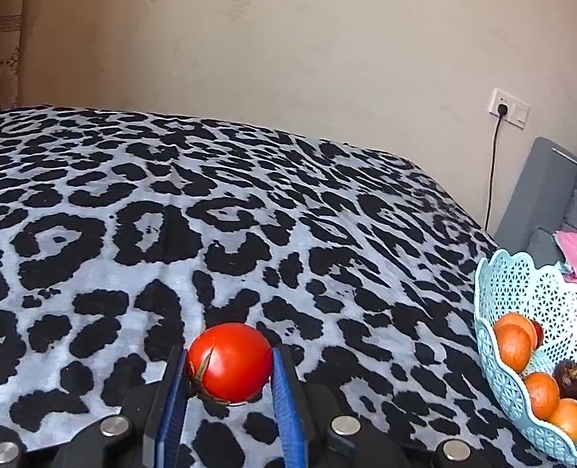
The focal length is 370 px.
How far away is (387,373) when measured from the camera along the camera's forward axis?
0.216m

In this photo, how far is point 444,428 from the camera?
0.189 metres

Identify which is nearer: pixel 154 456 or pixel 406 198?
pixel 154 456

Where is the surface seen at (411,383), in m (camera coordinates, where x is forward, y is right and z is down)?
(0.213, 0.082, 0.093)

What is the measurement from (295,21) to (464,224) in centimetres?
73.0

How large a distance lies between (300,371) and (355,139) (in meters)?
0.956

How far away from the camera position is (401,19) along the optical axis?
35.33 inches

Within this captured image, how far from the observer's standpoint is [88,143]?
0.362 meters

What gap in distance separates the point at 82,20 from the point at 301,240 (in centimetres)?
96.3

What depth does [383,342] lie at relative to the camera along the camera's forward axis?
0.238m

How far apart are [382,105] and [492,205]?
584 millimetres

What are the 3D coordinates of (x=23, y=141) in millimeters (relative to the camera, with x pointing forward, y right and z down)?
(336, -299, -115)

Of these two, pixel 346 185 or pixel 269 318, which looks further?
pixel 346 185

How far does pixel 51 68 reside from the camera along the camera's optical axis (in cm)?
83.9

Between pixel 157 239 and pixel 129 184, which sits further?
pixel 129 184

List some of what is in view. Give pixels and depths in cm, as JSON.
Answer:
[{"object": "red tomato", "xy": [231, 362], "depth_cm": 10.5}, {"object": "basket", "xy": [528, 286], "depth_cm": 30.0}, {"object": "leopard-print cloth", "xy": [54, 256], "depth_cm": 21.1}]

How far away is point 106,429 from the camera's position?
0.068 m

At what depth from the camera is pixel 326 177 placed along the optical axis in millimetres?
443
